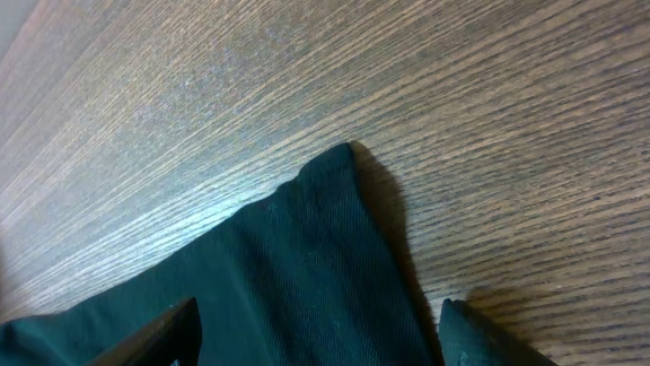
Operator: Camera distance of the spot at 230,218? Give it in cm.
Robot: Depth: 14.7 cm.
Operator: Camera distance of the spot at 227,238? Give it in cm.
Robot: Depth: 14.4 cm.
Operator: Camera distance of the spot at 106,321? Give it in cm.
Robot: Depth: 18.8 cm.
